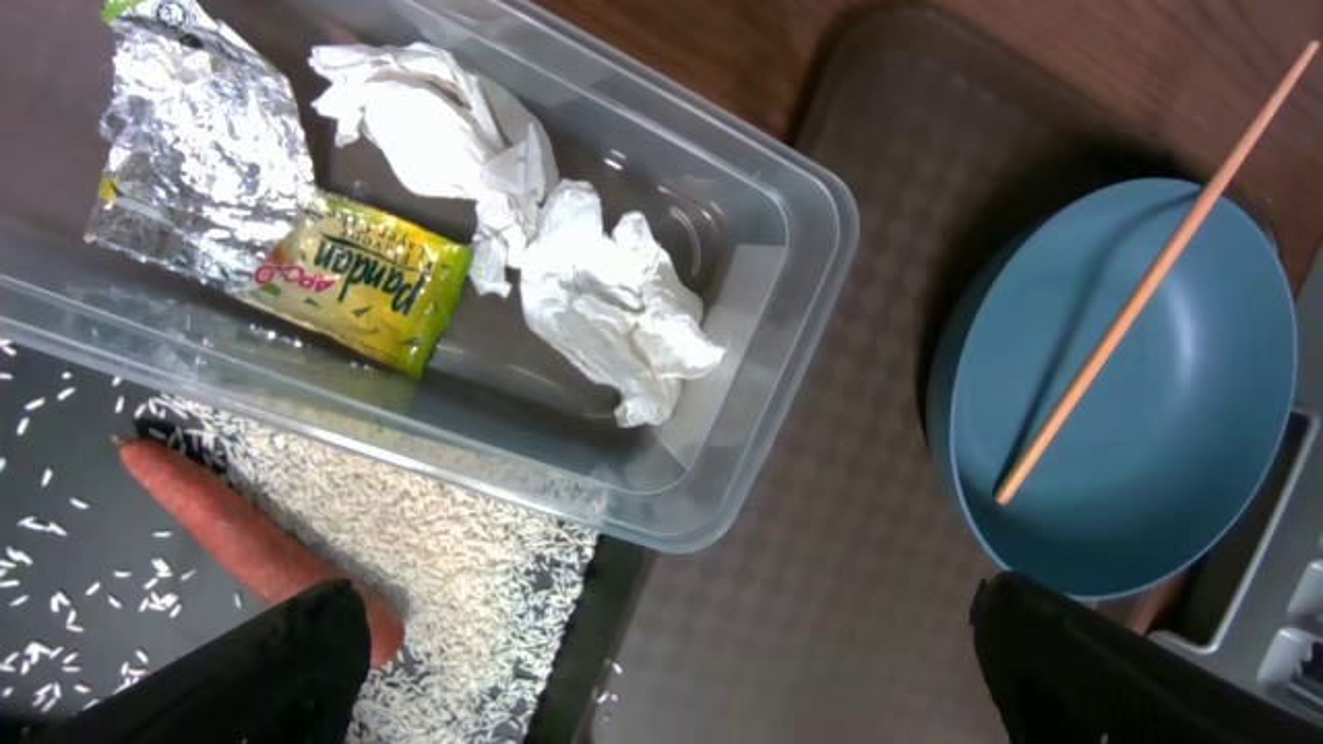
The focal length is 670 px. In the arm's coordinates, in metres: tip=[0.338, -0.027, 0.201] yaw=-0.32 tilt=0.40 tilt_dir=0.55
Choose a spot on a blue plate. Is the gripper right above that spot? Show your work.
Blue plate: pixel (1137, 492)
Spot straight below the gripper: (539, 378)
Offset right in the picture ≈ 0.320 m
Offset up in the picture ≈ -0.070 m
Picture right, in the arm's axes = (cos(yaw), sin(yaw)) = (cos(-0.32), sin(-0.32)) = (0.949, -0.315)
Picture up, in the arm's axes = (-sin(yaw), cos(yaw)) = (0.315, 0.949)
Move = offset right × picture right + offset up × picture up = 0.320 × (0.949, -0.315) + (-0.070) × (0.315, 0.949) = (0.282, -0.167) m
Goal = tip + move = (0.338, -0.027) + (0.282, -0.167) = (0.620, -0.194) m
Distance to move = √(0.282² + (-0.167)²) = 0.328 m
Lined up (within 0.02 m)? 0.328 ≥ 0.02, so no
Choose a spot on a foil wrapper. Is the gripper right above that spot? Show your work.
Foil wrapper: pixel (209, 189)
Spot straight below the gripper: (539, 378)
Offset right in the picture ≈ -0.118 m
Offset up in the picture ≈ 0.075 m
Picture right, in the arm's axes = (cos(yaw), sin(yaw)) = (cos(-0.32), sin(-0.32)) = (0.949, -0.315)
Picture up, in the arm's axes = (-sin(yaw), cos(yaw)) = (0.315, 0.949)
Move = offset right × picture right + offset up × picture up = -0.118 × (0.949, -0.315) + 0.075 × (0.315, 0.949) = (-0.088, 0.108) m
Goal = tip + move = (0.338, -0.027) + (-0.088, 0.108) = (0.250, 0.081) m
Distance to move = √((-0.088)² + 0.108²) = 0.139 m
Lined up (within 0.02 m)? 0.139 ≥ 0.02, so no
